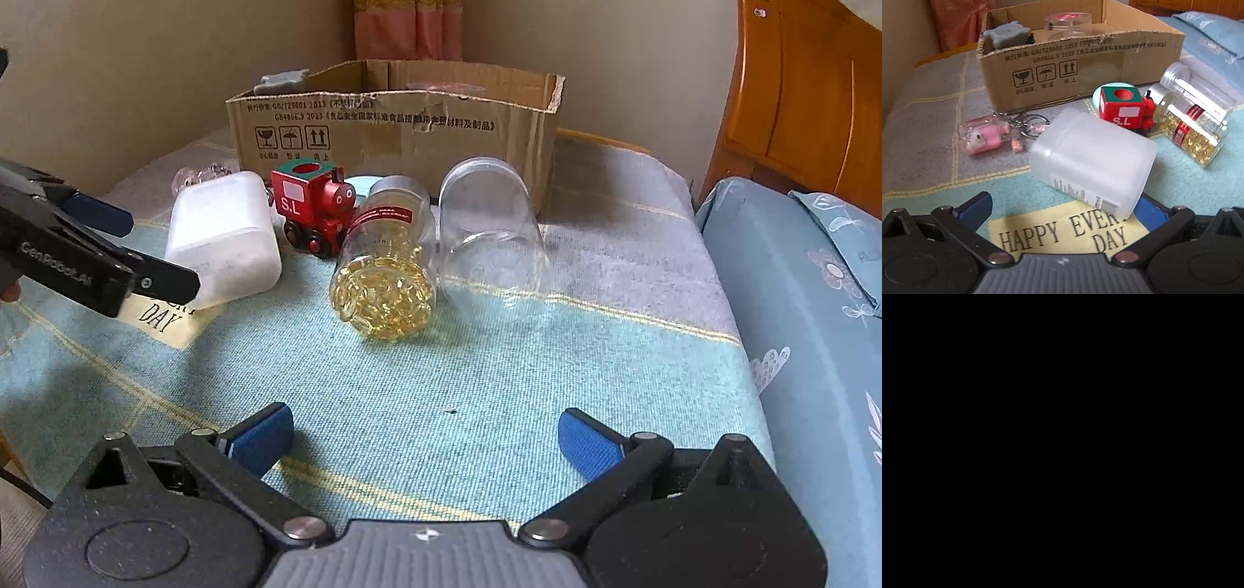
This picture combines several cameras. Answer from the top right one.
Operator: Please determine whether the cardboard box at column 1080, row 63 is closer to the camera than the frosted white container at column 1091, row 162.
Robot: no
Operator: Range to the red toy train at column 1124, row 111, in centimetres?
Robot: 17.9 centimetres
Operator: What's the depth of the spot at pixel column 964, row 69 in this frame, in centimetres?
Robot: 31.9 centimetres
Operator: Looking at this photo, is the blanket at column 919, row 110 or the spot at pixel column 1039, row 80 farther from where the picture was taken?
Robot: the blanket at column 919, row 110
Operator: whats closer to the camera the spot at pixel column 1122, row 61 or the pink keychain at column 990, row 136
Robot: the pink keychain at column 990, row 136
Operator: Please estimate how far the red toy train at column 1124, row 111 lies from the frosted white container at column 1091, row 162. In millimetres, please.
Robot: 63 millimetres
